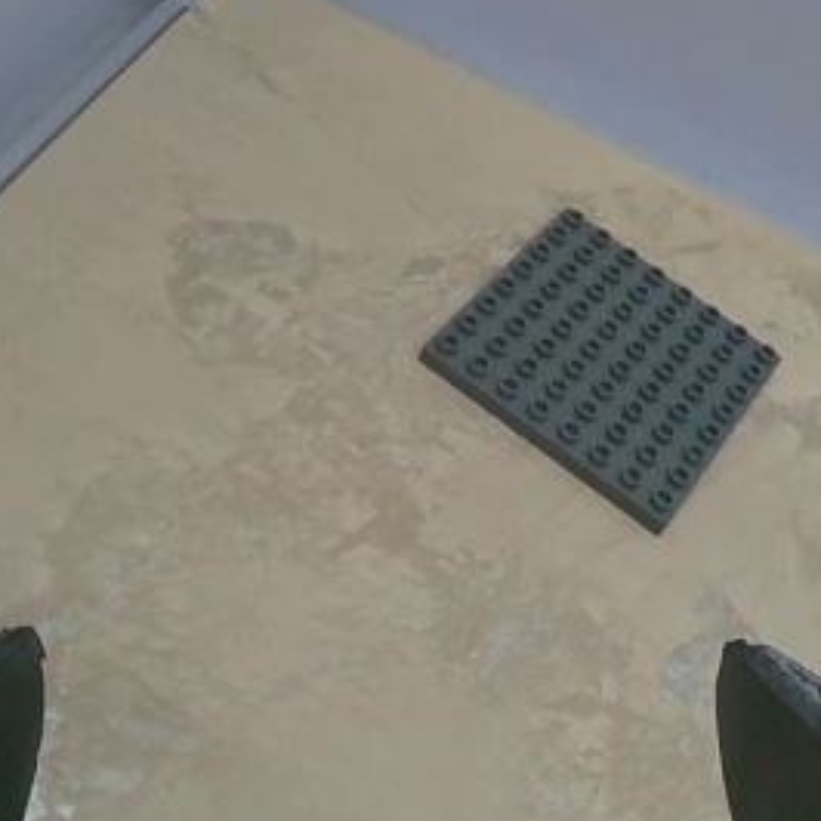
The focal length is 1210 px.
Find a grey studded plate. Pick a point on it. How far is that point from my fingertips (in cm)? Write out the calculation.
Where the fingertips would meet: at (378, 669), depth ≈ 14.8 cm
Grey studded plate: at (594, 353), depth ≈ 53.7 cm
Ahead = object depth - fingertip depth = 53.7 - 14.8 = 38.9 cm
Right of the fingertips ≈ 7.4 cm
Down from the fingertips ≈ -7.6 cm
Distance = √(ahead² + right² + down²) = √(38.9² + 7.4² + (-7.6)²) = 40.3 cm
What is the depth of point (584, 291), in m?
0.558
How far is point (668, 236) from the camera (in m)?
0.612
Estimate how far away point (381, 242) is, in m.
0.553
